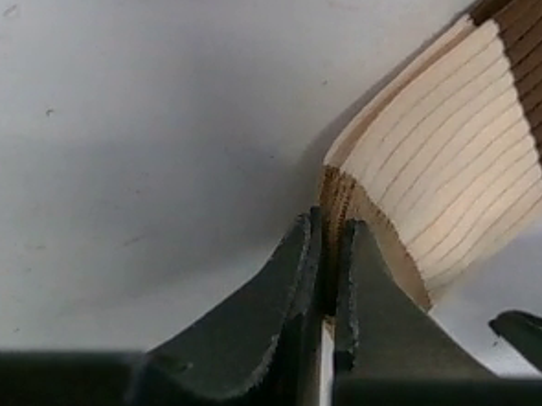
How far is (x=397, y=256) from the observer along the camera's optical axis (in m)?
0.183

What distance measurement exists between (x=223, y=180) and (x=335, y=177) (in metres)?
0.026

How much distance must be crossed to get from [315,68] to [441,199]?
55mm

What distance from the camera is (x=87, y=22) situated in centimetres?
13.1

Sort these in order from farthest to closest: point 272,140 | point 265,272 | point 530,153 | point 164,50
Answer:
point 530,153 > point 272,140 > point 164,50 > point 265,272

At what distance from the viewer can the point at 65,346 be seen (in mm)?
166

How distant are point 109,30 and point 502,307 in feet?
0.508

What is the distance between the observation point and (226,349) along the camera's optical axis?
0.083 metres

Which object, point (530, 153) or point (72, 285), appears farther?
point (530, 153)

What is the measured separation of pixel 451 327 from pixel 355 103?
93mm

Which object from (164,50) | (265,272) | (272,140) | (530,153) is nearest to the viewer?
(265,272)

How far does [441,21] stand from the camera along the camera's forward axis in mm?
161

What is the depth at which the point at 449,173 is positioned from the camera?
18.2 cm

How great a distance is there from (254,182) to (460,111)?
2.13 inches

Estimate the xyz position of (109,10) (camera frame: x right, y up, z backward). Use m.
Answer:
(-0.029, 0.035, -0.131)

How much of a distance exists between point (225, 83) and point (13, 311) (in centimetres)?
6.4

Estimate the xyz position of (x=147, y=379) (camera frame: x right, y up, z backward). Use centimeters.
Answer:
(-0.6, -0.9, -4.0)

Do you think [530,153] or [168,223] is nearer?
[168,223]

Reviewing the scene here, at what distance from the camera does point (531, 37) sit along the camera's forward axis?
169 millimetres

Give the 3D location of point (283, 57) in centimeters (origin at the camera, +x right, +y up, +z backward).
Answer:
(0.3, 3.0, -15.0)

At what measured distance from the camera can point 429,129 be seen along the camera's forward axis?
0.565 ft

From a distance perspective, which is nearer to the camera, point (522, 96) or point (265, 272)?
point (265, 272)

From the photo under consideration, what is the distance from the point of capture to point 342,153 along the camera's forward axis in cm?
16.5
